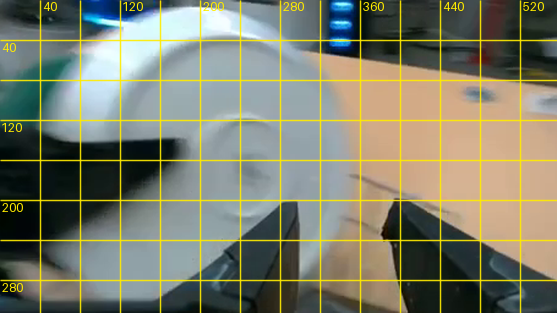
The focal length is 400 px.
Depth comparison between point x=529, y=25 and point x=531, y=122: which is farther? Point x=529, y=25
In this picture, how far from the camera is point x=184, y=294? Approximately 2.5 inches
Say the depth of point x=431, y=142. Approximately 31.9 inches
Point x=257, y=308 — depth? Approximately 2.4 inches
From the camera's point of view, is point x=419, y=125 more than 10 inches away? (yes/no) Yes
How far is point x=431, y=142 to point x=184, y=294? Approximately 32.3 inches
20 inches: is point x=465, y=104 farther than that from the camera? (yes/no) Yes
